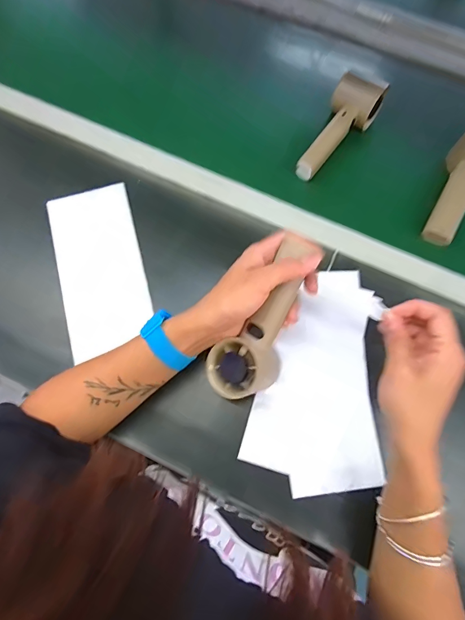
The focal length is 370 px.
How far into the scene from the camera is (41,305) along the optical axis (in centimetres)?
56.7

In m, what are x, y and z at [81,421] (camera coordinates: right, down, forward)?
(-0.142, 0.105, 0.352)

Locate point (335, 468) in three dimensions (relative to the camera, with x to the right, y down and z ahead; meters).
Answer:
(0.109, 0.168, 0.395)

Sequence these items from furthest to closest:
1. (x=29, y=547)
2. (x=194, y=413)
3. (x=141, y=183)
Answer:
(x=141, y=183), (x=194, y=413), (x=29, y=547)

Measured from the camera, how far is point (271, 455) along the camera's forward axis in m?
0.408

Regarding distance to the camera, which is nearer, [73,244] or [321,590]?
[321,590]

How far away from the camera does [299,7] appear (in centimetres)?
57.2

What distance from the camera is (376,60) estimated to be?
60.5 centimetres

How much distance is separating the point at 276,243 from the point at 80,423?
25.0cm

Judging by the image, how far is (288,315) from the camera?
14.14 inches

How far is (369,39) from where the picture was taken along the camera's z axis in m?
0.586

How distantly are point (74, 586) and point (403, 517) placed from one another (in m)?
0.262

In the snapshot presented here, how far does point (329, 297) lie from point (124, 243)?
25.3 cm

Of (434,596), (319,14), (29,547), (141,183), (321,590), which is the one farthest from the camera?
(319,14)

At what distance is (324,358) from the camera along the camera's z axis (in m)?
0.427

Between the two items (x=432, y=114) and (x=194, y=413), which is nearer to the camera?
(x=194, y=413)

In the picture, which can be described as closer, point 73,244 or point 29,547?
point 29,547

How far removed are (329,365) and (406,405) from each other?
121 mm

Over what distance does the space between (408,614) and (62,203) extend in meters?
0.554

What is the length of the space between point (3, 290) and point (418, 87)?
2.359 ft

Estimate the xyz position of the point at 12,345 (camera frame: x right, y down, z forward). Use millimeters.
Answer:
(-323, 52, 551)

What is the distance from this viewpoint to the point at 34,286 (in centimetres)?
55.9

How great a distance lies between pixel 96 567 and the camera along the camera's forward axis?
0.210 meters
